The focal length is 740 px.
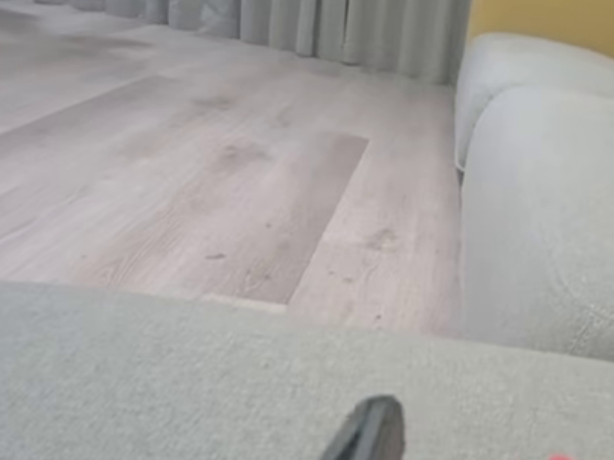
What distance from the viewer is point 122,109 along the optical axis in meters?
2.227

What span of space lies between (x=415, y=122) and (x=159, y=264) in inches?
60.34

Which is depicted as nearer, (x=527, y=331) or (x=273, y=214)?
(x=527, y=331)

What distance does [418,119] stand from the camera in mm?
2723

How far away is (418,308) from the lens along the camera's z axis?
4.103 feet

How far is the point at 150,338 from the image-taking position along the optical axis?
35.1 cm

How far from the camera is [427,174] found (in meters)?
2.057

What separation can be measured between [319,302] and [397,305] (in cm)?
12.8

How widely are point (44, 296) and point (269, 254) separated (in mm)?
1015

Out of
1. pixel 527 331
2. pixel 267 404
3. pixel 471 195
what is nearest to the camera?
pixel 267 404

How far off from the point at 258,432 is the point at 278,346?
76 mm

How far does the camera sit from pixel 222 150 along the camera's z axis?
199.0cm

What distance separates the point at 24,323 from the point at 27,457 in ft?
0.365

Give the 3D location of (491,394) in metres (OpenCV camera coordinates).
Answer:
(0.076, 0.070, 0.311)

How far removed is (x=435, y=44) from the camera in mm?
3535

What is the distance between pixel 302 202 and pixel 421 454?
1.445 metres

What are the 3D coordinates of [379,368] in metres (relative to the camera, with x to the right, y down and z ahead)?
(0.030, 0.060, 0.330)

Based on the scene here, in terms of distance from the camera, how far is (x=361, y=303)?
125.2 cm

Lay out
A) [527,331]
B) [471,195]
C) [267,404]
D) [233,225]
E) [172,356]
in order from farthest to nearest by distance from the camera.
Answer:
[233,225] → [471,195] → [527,331] → [172,356] → [267,404]

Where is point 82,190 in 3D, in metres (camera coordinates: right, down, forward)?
(-0.404, -0.063, 1.610)

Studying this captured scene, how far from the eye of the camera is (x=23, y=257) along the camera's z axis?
4.243 feet

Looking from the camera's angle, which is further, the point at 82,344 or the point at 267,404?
the point at 82,344

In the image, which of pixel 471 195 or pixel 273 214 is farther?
pixel 273 214
